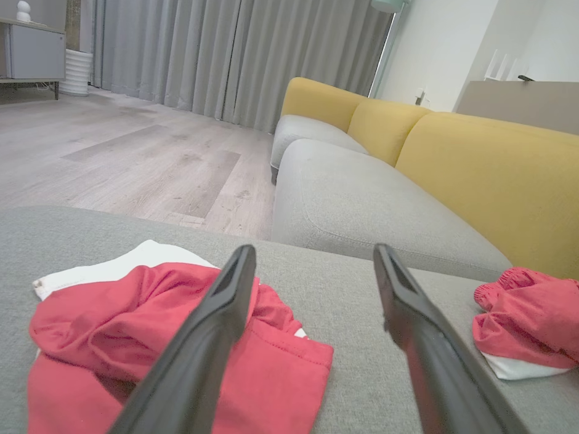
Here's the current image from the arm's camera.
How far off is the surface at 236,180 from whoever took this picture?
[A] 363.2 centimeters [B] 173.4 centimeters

B

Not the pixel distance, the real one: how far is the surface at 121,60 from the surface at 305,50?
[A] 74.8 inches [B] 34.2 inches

A

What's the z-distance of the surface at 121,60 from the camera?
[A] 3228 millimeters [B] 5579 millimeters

A

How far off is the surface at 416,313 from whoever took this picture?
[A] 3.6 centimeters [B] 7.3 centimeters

B

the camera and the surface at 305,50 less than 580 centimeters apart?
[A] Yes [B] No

A

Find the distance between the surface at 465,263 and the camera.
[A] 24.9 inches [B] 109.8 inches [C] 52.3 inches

A

